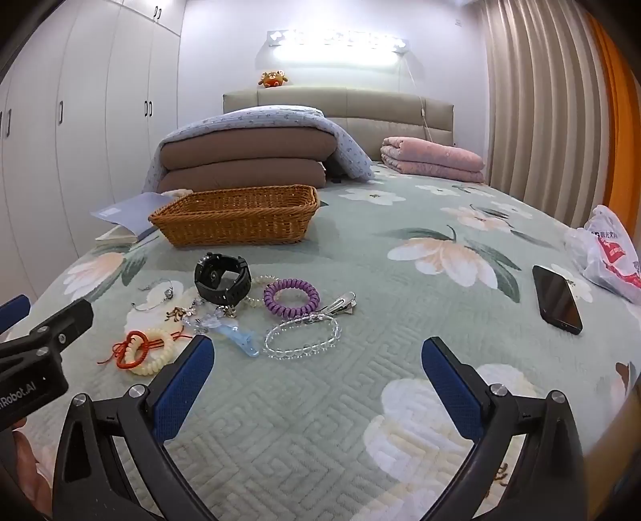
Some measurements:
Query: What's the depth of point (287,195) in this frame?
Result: About 0.48 m
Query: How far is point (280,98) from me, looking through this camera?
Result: About 1.48 m
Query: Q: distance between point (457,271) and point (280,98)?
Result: About 1.78 m
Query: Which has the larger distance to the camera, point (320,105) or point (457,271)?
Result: Point (320,105)
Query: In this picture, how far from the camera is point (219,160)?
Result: About 0.72 m
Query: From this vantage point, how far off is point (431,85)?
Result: About 1.54 m
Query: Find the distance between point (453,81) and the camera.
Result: About 1.49 m
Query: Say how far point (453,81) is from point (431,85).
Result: About 0.25 m
